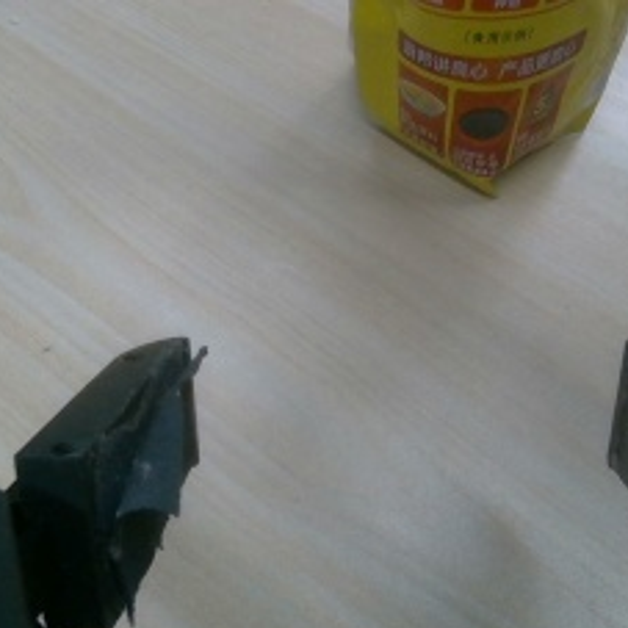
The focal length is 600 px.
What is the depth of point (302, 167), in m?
0.178
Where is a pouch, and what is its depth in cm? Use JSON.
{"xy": [488, 84], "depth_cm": 14.4}
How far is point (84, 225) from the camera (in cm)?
16.3
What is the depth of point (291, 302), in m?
0.153
